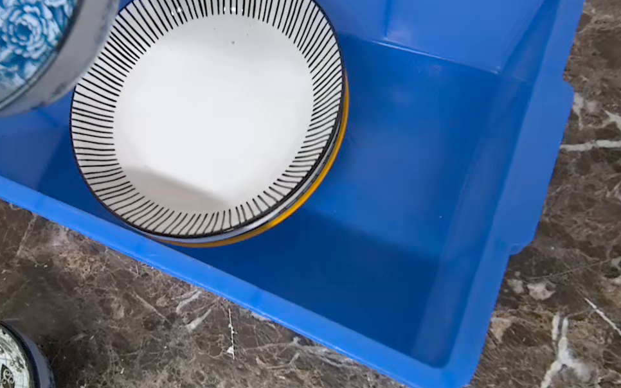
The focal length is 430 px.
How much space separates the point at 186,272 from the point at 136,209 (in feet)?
0.288

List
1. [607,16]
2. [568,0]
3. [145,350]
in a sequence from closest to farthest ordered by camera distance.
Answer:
[568,0] < [145,350] < [607,16]

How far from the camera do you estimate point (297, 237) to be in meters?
0.327

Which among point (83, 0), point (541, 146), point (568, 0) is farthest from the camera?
point (568, 0)

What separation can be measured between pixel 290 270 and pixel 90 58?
0.205 meters

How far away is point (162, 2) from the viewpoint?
13.51 inches

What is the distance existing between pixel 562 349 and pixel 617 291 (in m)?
0.051

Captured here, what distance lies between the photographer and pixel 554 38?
10.19 inches

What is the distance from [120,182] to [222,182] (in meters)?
0.076

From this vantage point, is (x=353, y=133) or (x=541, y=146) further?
(x=353, y=133)

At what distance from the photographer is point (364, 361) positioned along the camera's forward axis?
209 mm

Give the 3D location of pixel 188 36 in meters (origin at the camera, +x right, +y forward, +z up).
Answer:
(-0.101, 0.353, 0.119)

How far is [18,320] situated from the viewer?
0.322m

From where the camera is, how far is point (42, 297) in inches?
12.89

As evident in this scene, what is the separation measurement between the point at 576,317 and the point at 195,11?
0.344 meters

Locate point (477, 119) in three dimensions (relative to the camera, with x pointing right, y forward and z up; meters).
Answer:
(0.121, 0.348, 0.050)

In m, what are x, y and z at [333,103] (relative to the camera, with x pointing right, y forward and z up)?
(0.013, 0.297, 0.055)

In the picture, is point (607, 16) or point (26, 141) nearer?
point (26, 141)

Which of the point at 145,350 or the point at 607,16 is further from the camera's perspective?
the point at 607,16

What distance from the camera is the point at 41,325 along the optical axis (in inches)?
12.59

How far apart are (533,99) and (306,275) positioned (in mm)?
170

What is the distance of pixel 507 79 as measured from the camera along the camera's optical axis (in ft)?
1.074

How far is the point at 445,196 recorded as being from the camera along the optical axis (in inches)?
12.98
